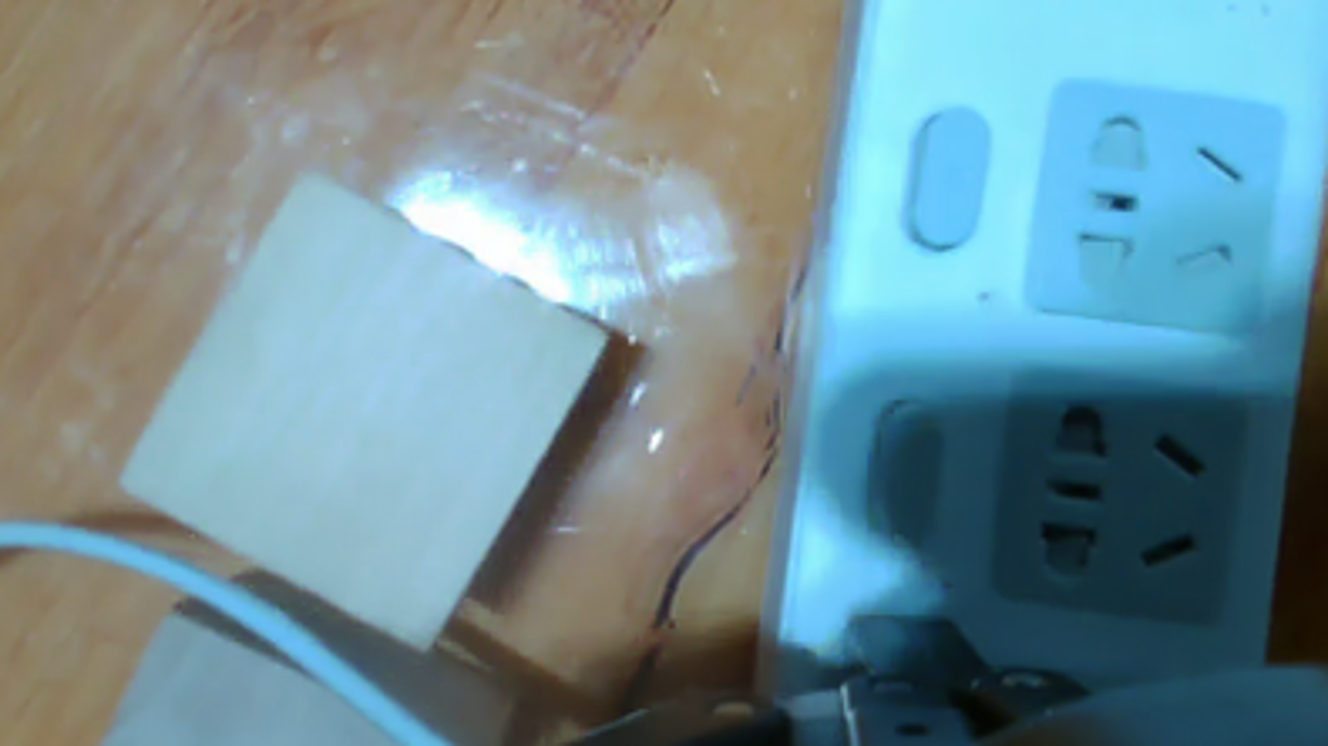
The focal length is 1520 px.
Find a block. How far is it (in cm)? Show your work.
Pixel: (374, 391)
Endpoints: (273, 573), (453, 250)
Span in pixels = √((453 - 273)² + (573 - 250)²) = 370 px
Actual span ≈ 5.0 cm
Distance from the camera = focal length · actual span / span in pixels = 1520 · 5.0 / 370 = 20.5 cm
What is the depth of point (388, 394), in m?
0.205
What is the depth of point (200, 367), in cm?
20.4
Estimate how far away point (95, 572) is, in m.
0.252
